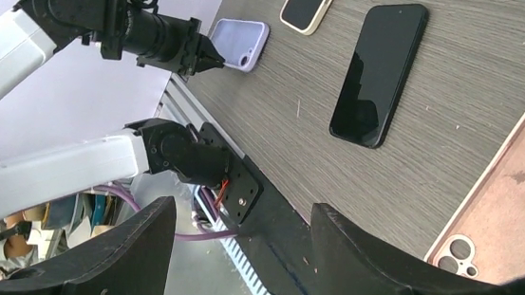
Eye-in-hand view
how much distance between gripper fingers and the phone seen at (393,27)
(A) 0.652 metres (B) 0.312 metres (C) 0.451 metres (D) 0.215 metres
(B) 0.312 metres
